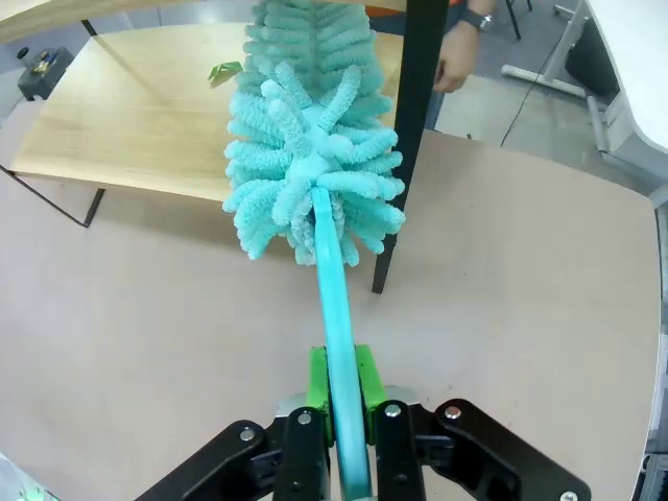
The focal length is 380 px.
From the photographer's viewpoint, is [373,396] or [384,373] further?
[384,373]

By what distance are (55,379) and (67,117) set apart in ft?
1.063

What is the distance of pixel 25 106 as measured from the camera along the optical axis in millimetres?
538

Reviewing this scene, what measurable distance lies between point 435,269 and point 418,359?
0.322 feet

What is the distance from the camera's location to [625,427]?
320 mm

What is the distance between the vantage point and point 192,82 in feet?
0.953

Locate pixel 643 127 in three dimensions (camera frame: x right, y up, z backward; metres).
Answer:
(0.525, 0.222, -0.453)

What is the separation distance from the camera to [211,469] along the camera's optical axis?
8.8 centimetres

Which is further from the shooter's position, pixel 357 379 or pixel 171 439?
pixel 171 439

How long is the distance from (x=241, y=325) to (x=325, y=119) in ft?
0.937

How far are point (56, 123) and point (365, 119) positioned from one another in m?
0.337

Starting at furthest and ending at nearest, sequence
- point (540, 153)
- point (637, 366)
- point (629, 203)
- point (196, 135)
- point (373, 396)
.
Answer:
point (540, 153), point (629, 203), point (637, 366), point (196, 135), point (373, 396)

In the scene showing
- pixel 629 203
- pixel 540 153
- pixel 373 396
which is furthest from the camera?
pixel 540 153

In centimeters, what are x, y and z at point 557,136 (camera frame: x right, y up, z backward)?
(102.8, 56.2, -145.0)

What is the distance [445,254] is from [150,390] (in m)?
0.363

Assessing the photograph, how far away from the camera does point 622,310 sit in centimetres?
36.5

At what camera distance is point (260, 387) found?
36.6cm

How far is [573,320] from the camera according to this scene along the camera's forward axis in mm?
367

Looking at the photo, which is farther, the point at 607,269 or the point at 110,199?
the point at 110,199

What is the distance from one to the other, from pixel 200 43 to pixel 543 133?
5.292ft

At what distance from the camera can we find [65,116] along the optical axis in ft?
0.975

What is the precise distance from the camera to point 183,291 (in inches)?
15.84

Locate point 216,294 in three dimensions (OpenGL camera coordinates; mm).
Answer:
(-130, -40, -399)
